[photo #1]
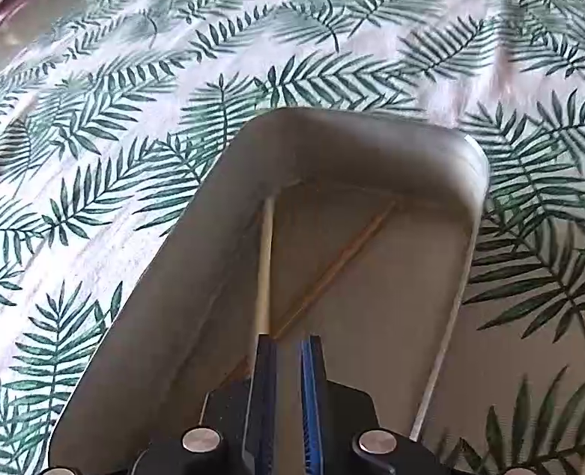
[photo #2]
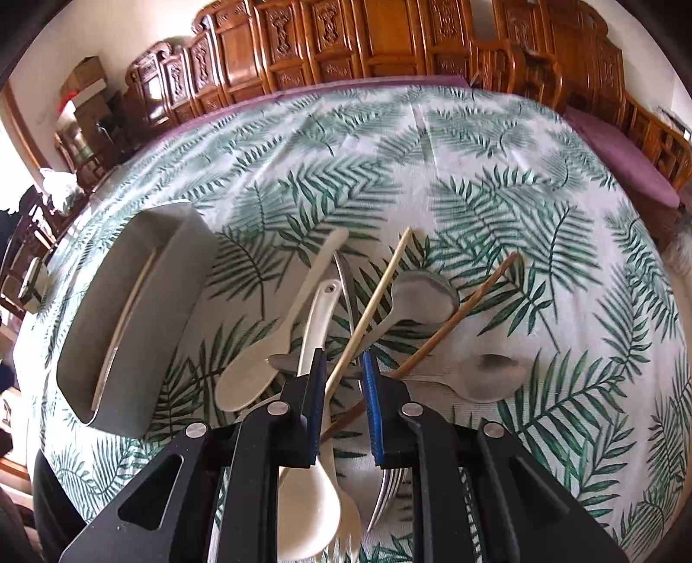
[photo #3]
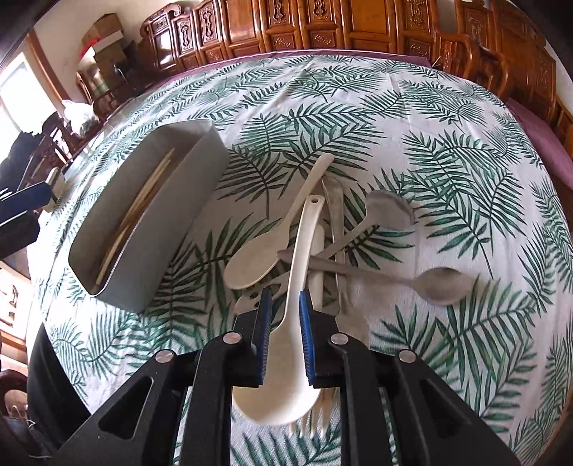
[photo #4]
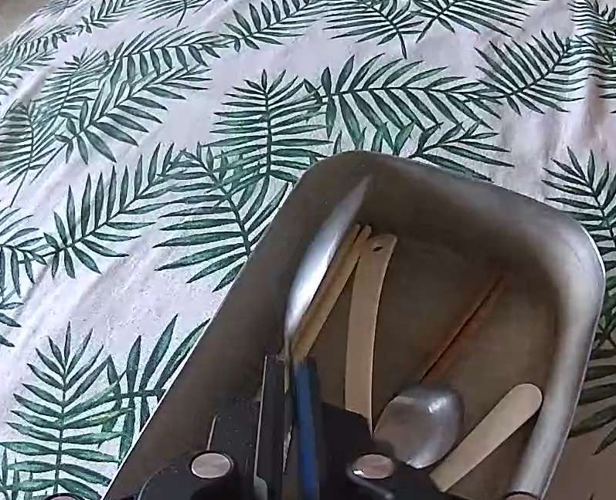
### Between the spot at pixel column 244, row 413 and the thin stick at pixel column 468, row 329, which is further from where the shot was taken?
the thin stick at pixel column 468, row 329

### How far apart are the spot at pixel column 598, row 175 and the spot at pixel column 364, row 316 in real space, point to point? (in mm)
158 mm

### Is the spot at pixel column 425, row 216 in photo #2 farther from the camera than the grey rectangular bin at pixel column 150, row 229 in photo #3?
yes

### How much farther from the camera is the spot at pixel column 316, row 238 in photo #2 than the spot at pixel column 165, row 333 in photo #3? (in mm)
61 mm

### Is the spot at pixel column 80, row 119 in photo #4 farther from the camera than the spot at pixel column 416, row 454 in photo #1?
yes

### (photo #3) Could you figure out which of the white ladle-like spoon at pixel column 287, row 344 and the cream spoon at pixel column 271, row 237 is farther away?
the cream spoon

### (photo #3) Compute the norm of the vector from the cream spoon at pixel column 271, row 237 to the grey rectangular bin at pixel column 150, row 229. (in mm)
99 mm

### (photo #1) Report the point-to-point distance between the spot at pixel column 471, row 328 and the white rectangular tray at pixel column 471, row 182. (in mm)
67 mm

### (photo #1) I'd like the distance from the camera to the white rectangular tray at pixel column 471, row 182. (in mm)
201 mm

